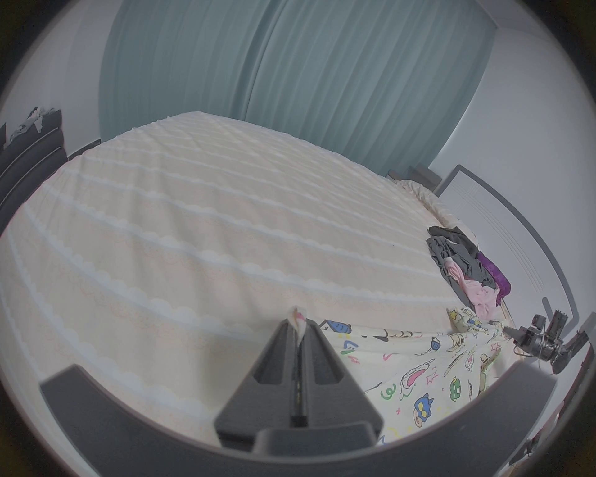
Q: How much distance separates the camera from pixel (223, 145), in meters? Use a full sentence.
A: The z-distance from the camera to pixel (223, 145) is 0.436 m.
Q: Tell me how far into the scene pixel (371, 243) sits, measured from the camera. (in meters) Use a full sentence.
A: The range from the camera to pixel (371, 243) is 0.334 m.
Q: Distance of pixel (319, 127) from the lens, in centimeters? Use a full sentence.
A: Pixel (319, 127) has a depth from the camera of 105.4 cm.
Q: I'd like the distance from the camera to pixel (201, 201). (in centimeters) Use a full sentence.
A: Pixel (201, 201) lies at roughly 24.1 cm from the camera.
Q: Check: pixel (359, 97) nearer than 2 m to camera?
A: yes
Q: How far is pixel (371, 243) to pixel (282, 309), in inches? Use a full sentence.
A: The direct distance between pixel (371, 243) and pixel (282, 309) works out to 9.9 in.
